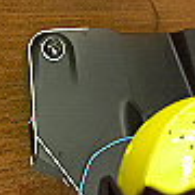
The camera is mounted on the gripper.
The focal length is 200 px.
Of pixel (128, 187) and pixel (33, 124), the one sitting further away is pixel (33, 124).
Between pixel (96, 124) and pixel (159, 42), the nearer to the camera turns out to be pixel (96, 124).
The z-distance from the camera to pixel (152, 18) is 81.7 cm.
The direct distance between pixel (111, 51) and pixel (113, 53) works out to 0.8 cm.
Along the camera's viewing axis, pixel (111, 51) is 48.7 cm out.
